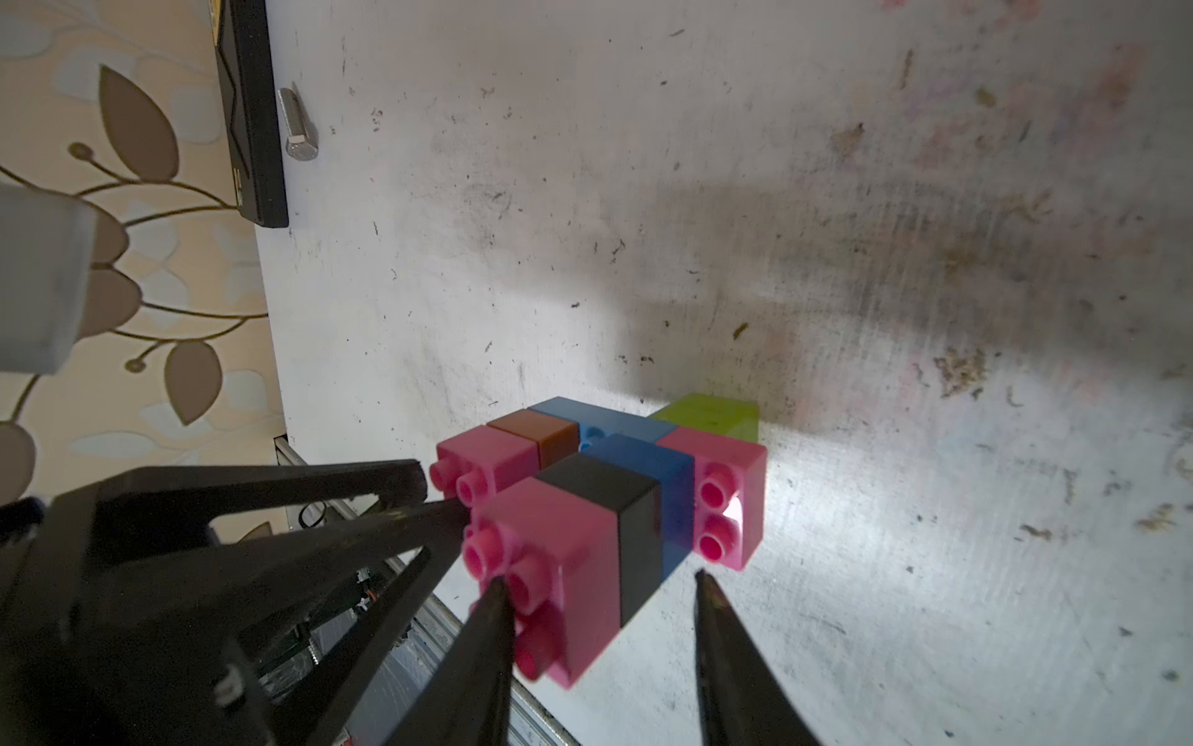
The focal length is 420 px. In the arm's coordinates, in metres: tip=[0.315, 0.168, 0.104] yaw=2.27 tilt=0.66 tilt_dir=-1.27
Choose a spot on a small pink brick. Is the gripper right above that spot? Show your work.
Small pink brick: at (731, 462)
Spot straight below the gripper: (609, 601)
Gap right in the image ≈ 0.009 m
Gap up in the image ≈ 0.016 m
Image right, in the arm's axes = (cos(yaw), sin(yaw)) = (cos(2.27), sin(2.27)) = (-0.644, 0.765)
Image up, in the arm's axes = (-sin(yaw), cos(yaw)) = (-0.765, -0.644)
Move = gap right · image right + gap up · image up = 0.009 · (-0.644, 0.765) + 0.016 · (-0.765, -0.644) = (-0.018, -0.003) m
Goal = tip + move = (0.315, 0.168) + (-0.018, -0.003) = (0.297, 0.165) m
Distance to move = √((-0.018)² + (-0.003)²) = 0.018 m
Lined up (within 0.02 m)? 0.018 < 0.02, so yes
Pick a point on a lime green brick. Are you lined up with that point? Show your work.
Lime green brick: at (706, 413)
Spot straight below the gripper: (609, 601)
Gap right in the image ≈ -0.014 m (measured parallel to the ground, though from here the point appears right of the landing spot)
Gap up in the image ≈ 0.016 m
Image right, in the arm's axes = (cos(yaw), sin(yaw)) = (cos(2.27), sin(2.27)) = (-0.644, 0.765)
Image up, in the arm's axes = (-sin(yaw), cos(yaw)) = (-0.765, -0.644)
Move = gap right · image right + gap up · image up = -0.014 · (-0.644, 0.765) + 0.016 · (-0.765, -0.644) = (-0.003, -0.021) m
Goal = tip + move = (0.315, 0.168) + (-0.003, -0.021) = (0.312, 0.147) m
Distance to move = √((-0.003)² + (-0.021)²) = 0.021 m
Lined up (within 0.02 m)? 0.021 ≥ 0.02, so no
